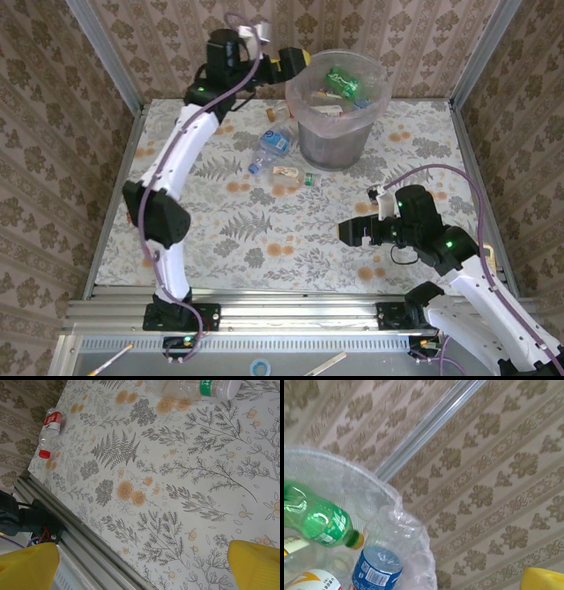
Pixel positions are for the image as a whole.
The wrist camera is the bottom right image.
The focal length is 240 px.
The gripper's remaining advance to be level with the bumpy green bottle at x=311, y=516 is 19.8 centimeters.
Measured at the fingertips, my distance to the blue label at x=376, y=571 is 22.7 centimeters.
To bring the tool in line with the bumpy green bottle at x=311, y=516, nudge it left.
